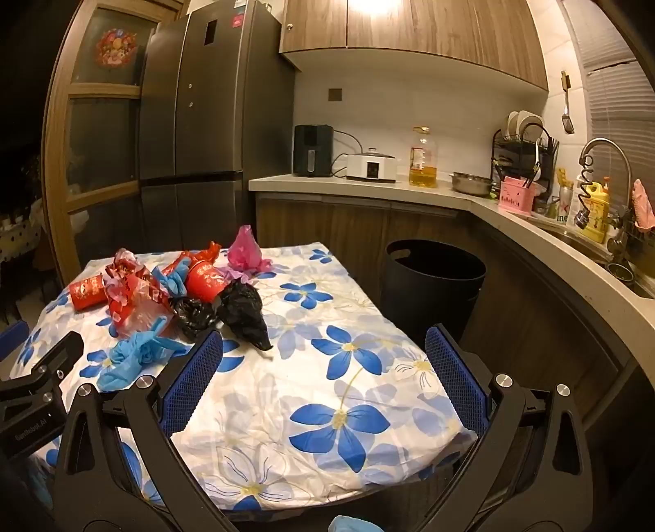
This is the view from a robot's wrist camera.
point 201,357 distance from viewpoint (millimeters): 87
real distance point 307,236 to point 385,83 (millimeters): 1095
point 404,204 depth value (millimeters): 973
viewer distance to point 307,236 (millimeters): 1121
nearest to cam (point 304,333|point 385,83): point 304,333
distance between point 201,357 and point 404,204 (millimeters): 1002
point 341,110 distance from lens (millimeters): 1355
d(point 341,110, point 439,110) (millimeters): 624
